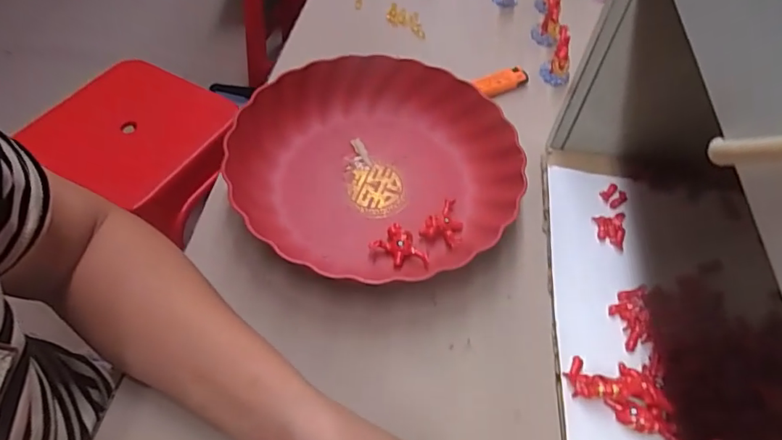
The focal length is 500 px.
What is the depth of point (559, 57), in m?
0.538
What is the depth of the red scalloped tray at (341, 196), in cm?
45.1
